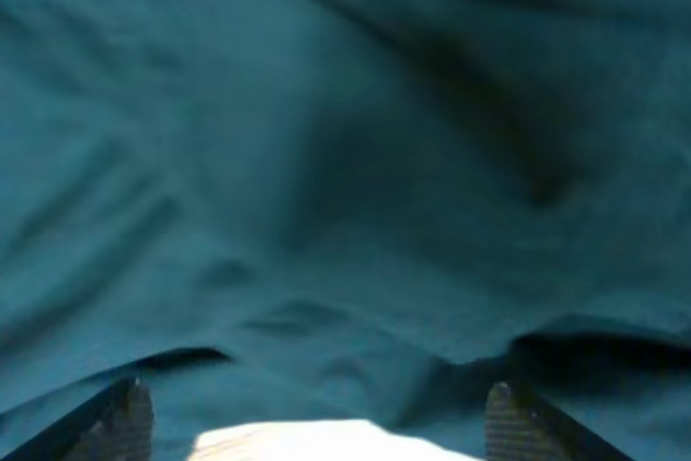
Q: from the fingertips, is the black cloth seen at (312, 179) under 70 millimetres away
A: nope
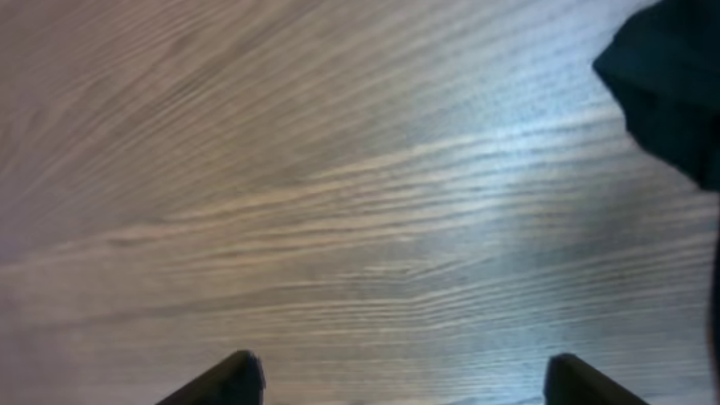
Q: from the fingertips, is the black cloth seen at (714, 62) under 85 millimetres away
A: nope
